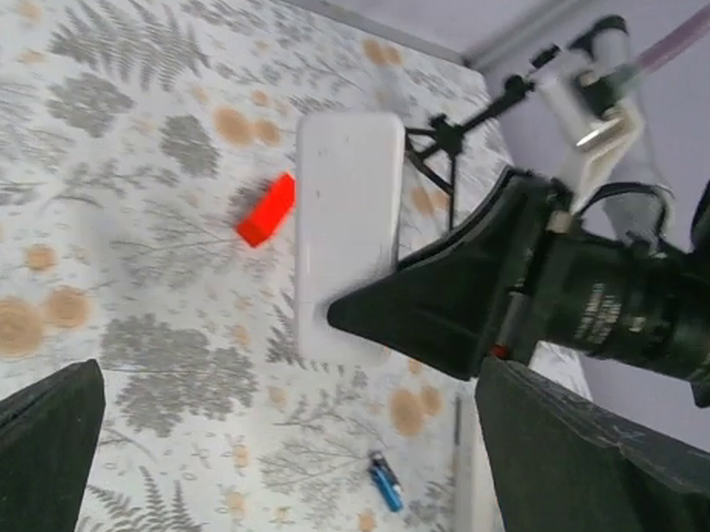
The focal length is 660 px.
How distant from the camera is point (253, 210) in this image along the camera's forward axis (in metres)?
0.589

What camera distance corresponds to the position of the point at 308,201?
13.04 inches

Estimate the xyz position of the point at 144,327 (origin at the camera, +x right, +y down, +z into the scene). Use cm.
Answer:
(-15.5, 4.5, 47.3)

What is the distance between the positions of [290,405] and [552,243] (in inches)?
11.96

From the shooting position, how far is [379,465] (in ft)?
1.896

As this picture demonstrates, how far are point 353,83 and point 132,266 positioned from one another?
0.396 m

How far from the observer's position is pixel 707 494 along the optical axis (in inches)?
2.99

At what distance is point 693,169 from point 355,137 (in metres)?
0.671

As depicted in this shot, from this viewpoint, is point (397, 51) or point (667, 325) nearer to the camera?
point (667, 325)

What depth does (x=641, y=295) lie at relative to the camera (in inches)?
12.25

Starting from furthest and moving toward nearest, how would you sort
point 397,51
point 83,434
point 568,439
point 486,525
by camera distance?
point 397,51 > point 486,525 > point 83,434 > point 568,439

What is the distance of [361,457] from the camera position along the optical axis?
574 mm

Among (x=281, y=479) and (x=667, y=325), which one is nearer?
(x=667, y=325)

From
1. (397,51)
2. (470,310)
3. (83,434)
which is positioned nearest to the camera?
(83,434)

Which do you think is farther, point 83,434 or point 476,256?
point 476,256

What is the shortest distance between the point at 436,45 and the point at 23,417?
37.80 inches

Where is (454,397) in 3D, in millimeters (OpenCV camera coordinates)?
(103, 138, 694)

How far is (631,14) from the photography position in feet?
2.956

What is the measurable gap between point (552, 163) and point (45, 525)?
944 millimetres

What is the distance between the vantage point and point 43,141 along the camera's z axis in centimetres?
47.0

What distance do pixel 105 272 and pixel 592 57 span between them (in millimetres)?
466

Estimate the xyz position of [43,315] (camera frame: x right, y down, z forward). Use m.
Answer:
(-0.208, 0.033, 0.424)

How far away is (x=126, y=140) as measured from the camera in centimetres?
52.3
